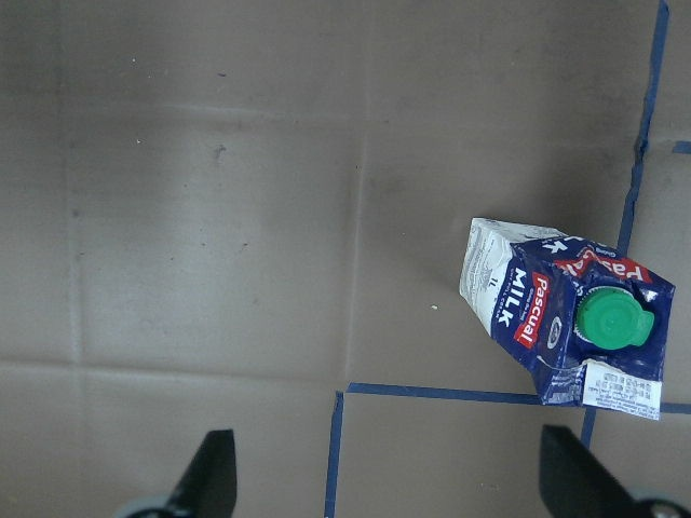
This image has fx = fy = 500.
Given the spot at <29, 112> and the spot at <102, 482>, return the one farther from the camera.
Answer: the spot at <102, 482>
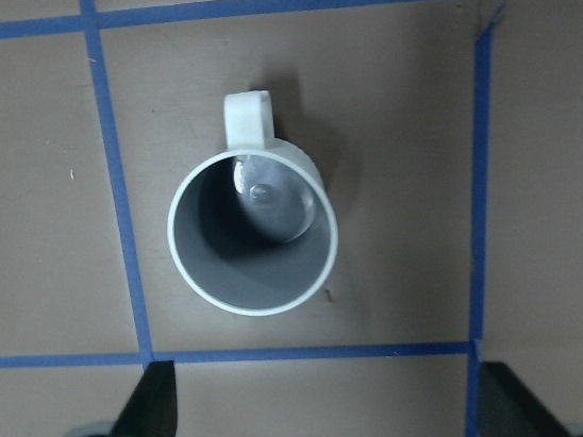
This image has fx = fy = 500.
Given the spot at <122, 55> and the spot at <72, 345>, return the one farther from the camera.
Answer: the spot at <72, 345>
